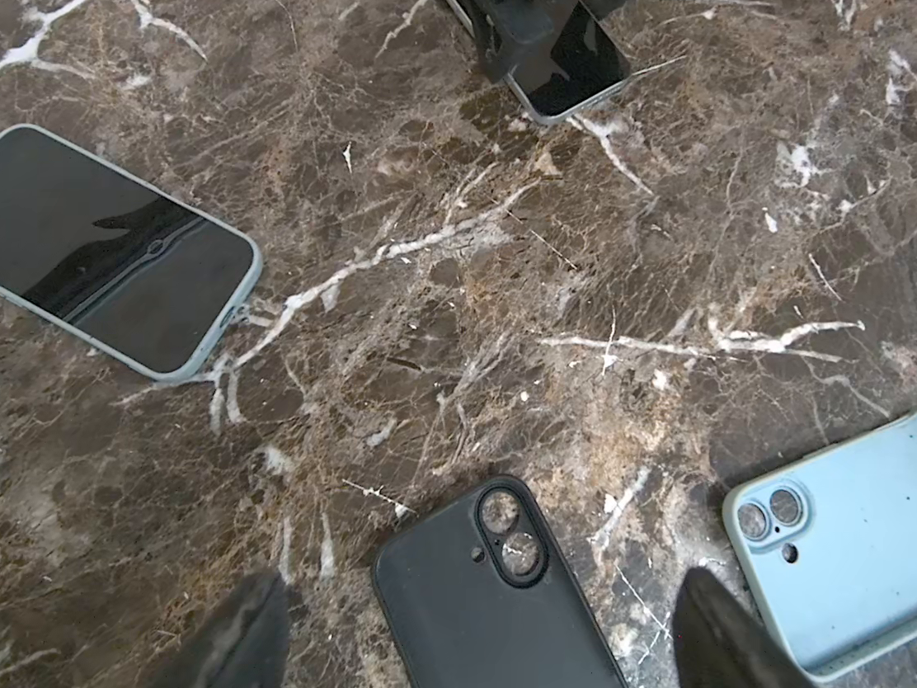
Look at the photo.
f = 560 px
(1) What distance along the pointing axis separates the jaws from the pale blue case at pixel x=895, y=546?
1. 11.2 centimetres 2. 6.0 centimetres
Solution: 1. 11.2 centimetres
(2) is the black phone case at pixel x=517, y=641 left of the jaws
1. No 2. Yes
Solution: 1. No
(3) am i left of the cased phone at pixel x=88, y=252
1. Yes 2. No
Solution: 2. No
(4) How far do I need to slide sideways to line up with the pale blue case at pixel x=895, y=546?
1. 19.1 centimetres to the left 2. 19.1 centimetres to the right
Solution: 2. 19.1 centimetres to the right
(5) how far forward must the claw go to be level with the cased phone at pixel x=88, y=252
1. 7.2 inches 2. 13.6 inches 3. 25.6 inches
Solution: 1. 7.2 inches
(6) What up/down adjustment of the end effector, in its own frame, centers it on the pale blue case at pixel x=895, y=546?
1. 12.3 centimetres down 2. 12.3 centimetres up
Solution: 1. 12.3 centimetres down
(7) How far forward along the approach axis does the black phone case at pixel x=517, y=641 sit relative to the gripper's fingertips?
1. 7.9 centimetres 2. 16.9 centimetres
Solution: 1. 7.9 centimetres
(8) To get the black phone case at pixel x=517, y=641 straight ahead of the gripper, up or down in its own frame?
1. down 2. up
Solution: 1. down
